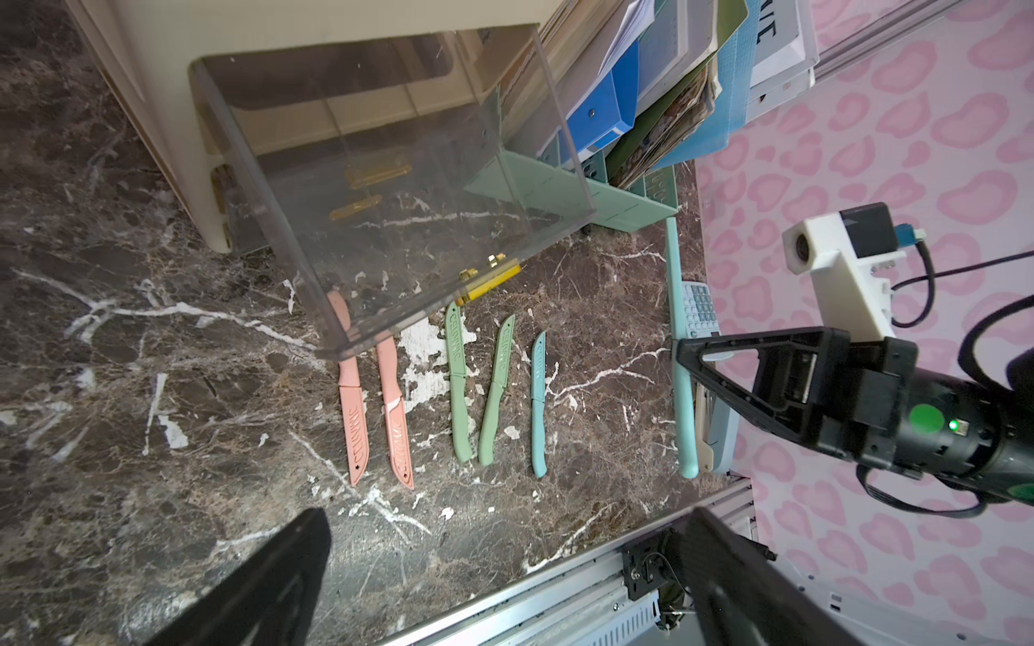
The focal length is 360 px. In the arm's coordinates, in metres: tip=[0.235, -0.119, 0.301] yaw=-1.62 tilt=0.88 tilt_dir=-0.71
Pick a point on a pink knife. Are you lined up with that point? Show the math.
Pink knife: at (357, 445)
Going straight down, the gripper lands at: (314, 433)
Gap right in the image: about 0.036 m
Gap up in the image: about -0.012 m
Image right, in the arm's axes = (cos(yaw), sin(yaw)) = (cos(-1.62), sin(-1.62)) = (-0.049, -0.999)
Image up, in the arm's axes = (-sin(yaw), cos(yaw)) = (0.999, -0.049)
Move = gap right * image right + gap up * image up = 0.036 * (-0.049, -0.999) + (-0.012) * (0.999, -0.049) = (-0.014, -0.035) m
Target = tip + move = (0.235, -0.119) + (-0.014, -0.035) = (0.221, -0.154) m
Length of the move = sqrt((-0.014)^2 + (-0.035)^2) = 0.038 m
Lined up (within 0.02 m)? 0.038 >= 0.02, so no
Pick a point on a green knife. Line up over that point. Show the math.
Green knife: at (501, 371)
Going straight down, the gripper lands at: (314, 433)
Gap right in the image: about 0.195 m
Gap up in the image: about 0.057 m
Image right, in the arm's axes = (cos(yaw), sin(yaw)) = (cos(-1.62), sin(-1.62)) = (-0.049, -0.999)
Image up, in the arm's axes = (-sin(yaw), cos(yaw)) = (0.999, -0.049)
Move = gap right * image right + gap up * image up = 0.195 * (-0.049, -0.999) + 0.057 * (0.999, -0.049) = (0.047, -0.198) m
Target = tip + move = (0.235, -0.119) + (0.047, -0.198) = (0.282, -0.317) m
Length of the move = sqrt(0.047^2 + (-0.198)^2) = 0.204 m
Lined up to begin with (within 0.02 m)? 0.204 >= 0.02, so no
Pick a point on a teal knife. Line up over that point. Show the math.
Teal knife: at (540, 342)
Going straight down, the gripper lands at: (314, 433)
Gap right in the image: about 0.258 m
Gap up in the image: about 0.094 m
Image right, in the arm's axes = (cos(yaw), sin(yaw)) = (cos(-1.62), sin(-1.62)) = (-0.049, -0.999)
Image up, in the arm's axes = (-sin(yaw), cos(yaw)) = (0.999, -0.049)
Move = gap right * image right + gap up * image up = 0.258 * (-0.049, -0.999) + 0.094 * (0.999, -0.049) = (0.081, -0.262) m
Target = tip + move = (0.235, -0.119) + (0.081, -0.262) = (0.316, -0.381) m
Length of the move = sqrt(0.081^2 + (-0.262)^2) = 0.274 m
Lined up to begin with (within 0.02 m)? 0.274 >= 0.02, so no
